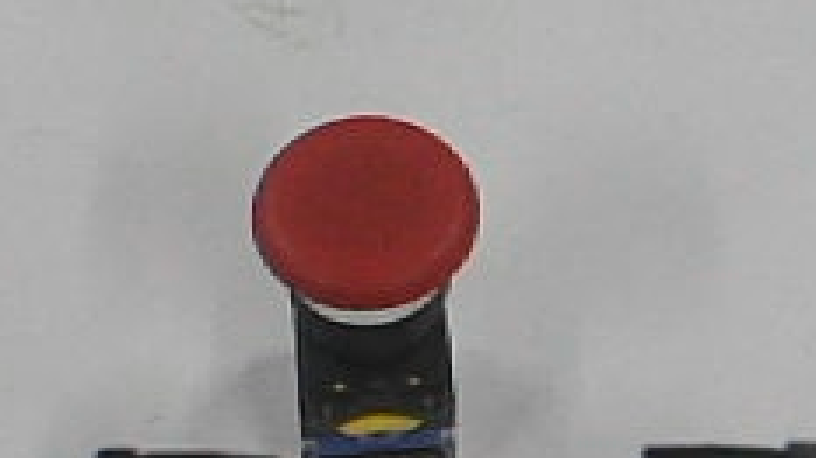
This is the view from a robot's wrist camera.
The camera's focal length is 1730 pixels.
- the red button, width
- Best guess: 3.8 cm.
- How far does the red button lie from the point of view of this shot?
- Maybe 29.3 cm.
